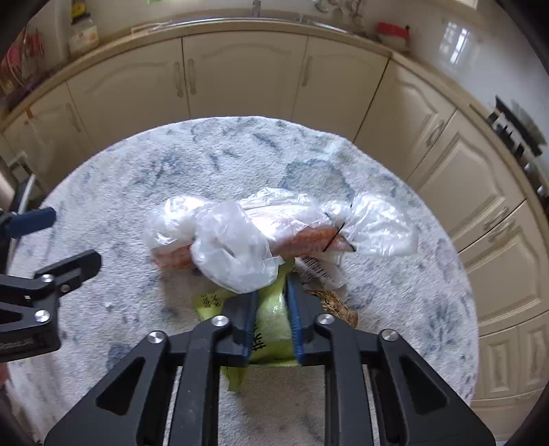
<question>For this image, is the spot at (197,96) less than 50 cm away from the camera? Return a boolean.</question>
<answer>false</answer>
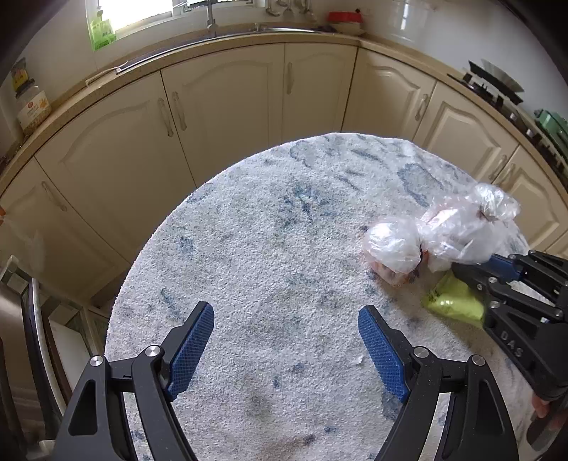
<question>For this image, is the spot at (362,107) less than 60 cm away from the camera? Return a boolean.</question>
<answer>false</answer>
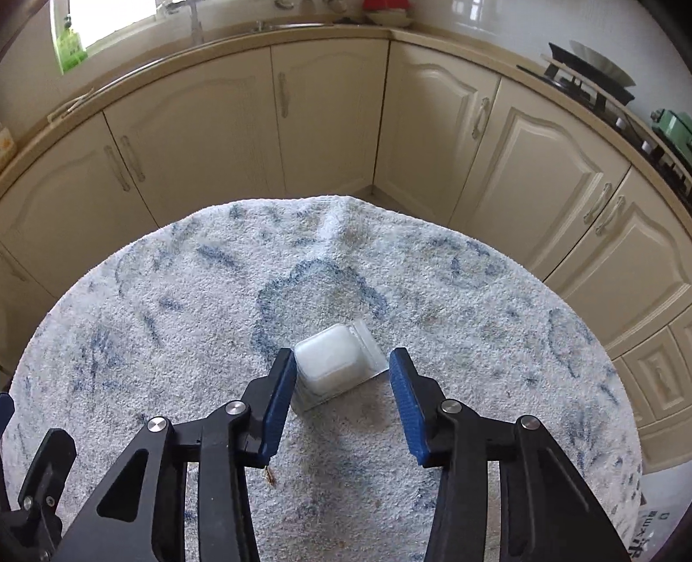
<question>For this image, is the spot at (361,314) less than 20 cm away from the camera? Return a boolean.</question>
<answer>true</answer>
